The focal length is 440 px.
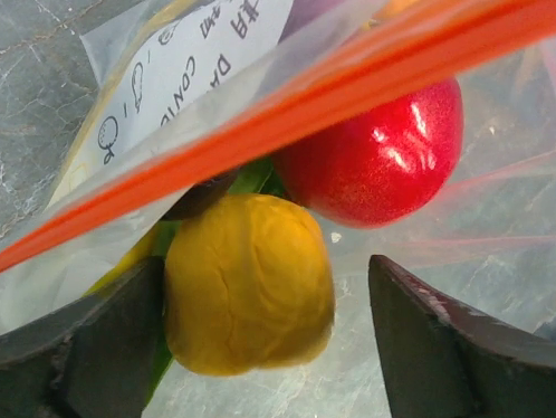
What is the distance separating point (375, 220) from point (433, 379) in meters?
0.084

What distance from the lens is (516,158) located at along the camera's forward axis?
0.338 m

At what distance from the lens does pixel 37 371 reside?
0.222 feet

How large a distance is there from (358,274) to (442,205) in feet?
0.273

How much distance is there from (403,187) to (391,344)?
59 millimetres

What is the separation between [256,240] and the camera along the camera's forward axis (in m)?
0.127

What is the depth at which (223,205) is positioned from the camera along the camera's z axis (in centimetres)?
13.5

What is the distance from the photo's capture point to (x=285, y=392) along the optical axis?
0.257m

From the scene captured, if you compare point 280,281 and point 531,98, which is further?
point 531,98

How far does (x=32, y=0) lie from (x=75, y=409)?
0.724 ft

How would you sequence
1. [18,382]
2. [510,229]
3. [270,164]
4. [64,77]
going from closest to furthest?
[18,382], [270,164], [64,77], [510,229]

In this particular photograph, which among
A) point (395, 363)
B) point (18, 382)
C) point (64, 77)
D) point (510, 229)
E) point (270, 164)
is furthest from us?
point (510, 229)

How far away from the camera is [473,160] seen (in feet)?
1.055

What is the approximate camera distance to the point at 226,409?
0.244 meters

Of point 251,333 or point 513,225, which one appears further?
point 513,225

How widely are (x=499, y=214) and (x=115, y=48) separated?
28.6cm

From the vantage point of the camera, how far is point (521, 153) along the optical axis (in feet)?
1.118

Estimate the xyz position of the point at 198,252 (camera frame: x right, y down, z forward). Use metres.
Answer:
(-0.024, 0.013, 0.131)

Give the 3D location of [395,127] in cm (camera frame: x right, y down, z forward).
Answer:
(4.0, -2.7, 14.8)

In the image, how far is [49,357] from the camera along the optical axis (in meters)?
0.072

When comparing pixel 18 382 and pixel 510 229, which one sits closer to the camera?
pixel 18 382

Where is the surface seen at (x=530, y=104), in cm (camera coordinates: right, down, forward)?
(20.2, -8.3, 34.8)

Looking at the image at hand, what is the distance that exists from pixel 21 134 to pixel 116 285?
0.146 m
